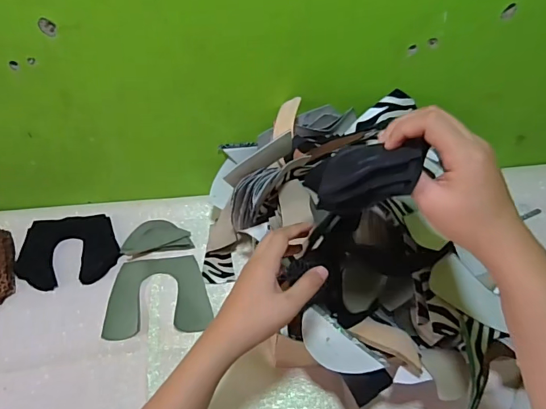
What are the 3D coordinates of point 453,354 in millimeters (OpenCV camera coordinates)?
(199, 168, 513)

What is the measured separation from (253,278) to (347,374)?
0.182 m

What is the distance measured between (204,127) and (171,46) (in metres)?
0.143

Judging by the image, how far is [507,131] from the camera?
742mm

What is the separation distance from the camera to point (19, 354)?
23.59 inches

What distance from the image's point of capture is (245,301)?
1.264 feet

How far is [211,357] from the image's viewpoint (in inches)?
14.22

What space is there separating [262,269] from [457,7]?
1.332 feet

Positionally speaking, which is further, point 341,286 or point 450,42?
point 450,42

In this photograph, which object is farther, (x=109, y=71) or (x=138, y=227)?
(x=138, y=227)

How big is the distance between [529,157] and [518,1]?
0.314 meters

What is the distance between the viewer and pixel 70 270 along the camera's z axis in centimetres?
66.9

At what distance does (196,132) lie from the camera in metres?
0.673

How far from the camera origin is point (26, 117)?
1.919ft

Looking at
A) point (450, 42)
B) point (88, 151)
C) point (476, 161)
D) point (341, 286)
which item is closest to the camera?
point (476, 161)

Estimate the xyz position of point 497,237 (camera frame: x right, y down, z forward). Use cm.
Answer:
(15.4, 2.2, 32.0)

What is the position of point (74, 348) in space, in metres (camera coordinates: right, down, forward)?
(-0.287, 0.208, 0.610)

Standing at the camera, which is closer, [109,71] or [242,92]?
[109,71]

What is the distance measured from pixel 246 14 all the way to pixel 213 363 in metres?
0.396

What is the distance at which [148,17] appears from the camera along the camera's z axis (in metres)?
0.519

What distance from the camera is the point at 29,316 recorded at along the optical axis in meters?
0.630

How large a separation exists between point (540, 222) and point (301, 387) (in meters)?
0.462

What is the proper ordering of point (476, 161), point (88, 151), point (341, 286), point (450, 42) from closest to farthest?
point (476, 161)
point (341, 286)
point (450, 42)
point (88, 151)
